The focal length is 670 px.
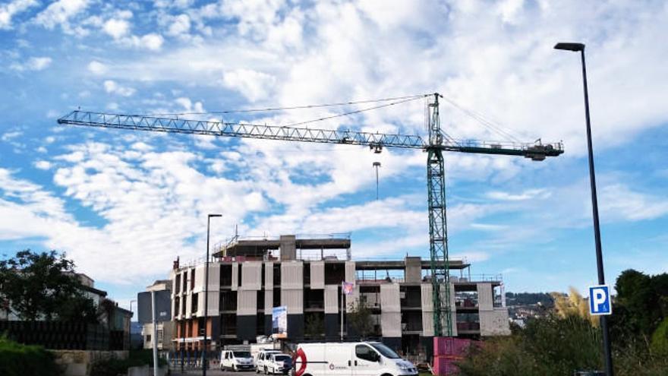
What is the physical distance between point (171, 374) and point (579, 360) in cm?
3185

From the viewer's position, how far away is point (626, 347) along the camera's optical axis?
1970cm

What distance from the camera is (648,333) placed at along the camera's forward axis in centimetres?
4141

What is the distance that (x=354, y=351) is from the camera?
2664 centimetres

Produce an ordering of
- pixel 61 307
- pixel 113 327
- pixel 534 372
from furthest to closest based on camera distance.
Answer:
1. pixel 113 327
2. pixel 61 307
3. pixel 534 372

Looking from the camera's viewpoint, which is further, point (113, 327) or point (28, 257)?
point (113, 327)

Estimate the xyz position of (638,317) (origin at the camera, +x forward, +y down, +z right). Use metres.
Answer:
(49.56, 9.53, 22.46)

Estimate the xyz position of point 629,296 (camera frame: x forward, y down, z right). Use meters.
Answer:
(50.56, 8.18, 22.29)

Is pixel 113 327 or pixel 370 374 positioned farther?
pixel 113 327

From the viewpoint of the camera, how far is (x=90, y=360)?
75.3 feet

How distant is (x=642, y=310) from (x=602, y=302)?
37.4m

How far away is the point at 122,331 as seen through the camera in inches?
1378

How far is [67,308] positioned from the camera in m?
32.2

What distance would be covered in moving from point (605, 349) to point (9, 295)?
27894 millimetres

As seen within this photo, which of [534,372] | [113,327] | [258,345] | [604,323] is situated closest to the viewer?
[604,323]

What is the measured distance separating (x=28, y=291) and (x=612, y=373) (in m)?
27.3

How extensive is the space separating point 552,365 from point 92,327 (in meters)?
17.7

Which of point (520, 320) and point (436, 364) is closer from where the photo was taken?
point (520, 320)

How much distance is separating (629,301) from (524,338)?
33.0 meters

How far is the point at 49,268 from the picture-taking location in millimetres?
33188

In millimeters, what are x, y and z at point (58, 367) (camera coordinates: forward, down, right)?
(21953, 5863, -9005)

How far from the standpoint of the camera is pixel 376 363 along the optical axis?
86.0ft

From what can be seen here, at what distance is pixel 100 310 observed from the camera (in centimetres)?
4412
